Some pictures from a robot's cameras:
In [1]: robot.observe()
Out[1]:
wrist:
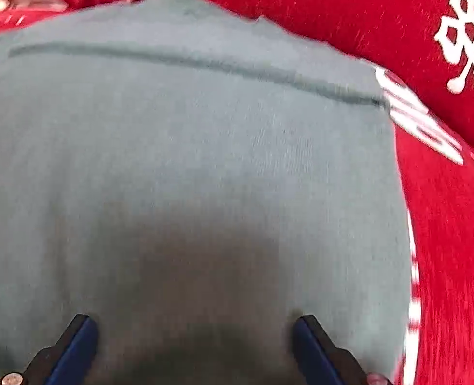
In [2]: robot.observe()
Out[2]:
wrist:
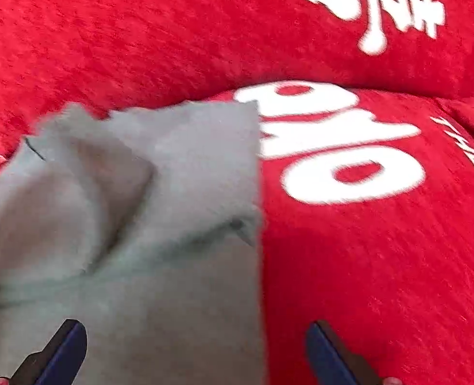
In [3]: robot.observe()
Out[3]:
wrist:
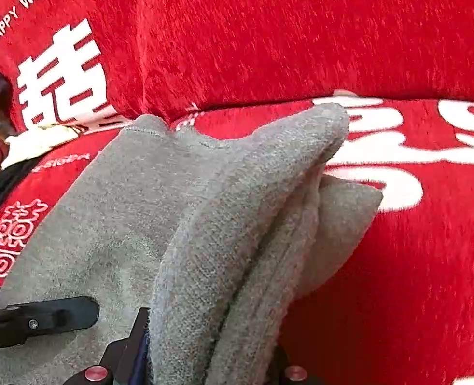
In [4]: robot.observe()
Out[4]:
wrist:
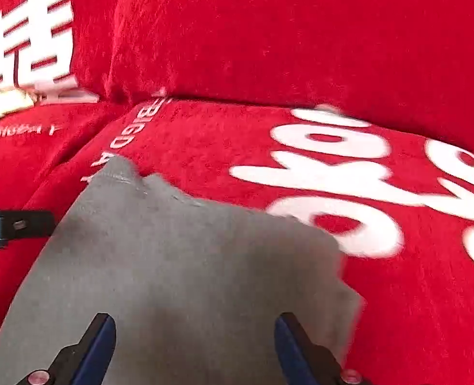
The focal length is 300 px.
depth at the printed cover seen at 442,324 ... 16.0 centimeters.
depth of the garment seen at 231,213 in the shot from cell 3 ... 8.7 centimeters.
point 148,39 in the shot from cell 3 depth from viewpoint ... 42.8 centimeters.
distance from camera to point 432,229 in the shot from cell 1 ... 20.2 centimeters.
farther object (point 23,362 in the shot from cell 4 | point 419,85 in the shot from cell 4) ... Point 419,85 in the shot from cell 4.
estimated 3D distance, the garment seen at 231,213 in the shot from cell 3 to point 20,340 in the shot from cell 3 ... 12.2 centimeters.
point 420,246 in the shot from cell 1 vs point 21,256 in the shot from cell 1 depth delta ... 7.7 centimeters.
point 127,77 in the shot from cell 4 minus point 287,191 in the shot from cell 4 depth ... 15.9 centimeters.
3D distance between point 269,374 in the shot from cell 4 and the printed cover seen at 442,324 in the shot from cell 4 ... 13.9 centimeters.
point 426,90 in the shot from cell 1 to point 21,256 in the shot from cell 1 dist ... 51.6 centimeters.
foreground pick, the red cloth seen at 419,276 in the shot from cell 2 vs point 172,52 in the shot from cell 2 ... The red cloth seen at 419,276 in the shot from cell 2.
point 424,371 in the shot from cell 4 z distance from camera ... 14.0 centimeters.
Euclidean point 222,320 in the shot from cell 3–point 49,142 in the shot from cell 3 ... 72.7 centimeters.
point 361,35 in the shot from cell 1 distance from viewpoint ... 36.2 centimeters.
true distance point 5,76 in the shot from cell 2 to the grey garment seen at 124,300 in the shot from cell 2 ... 32.9 centimeters.
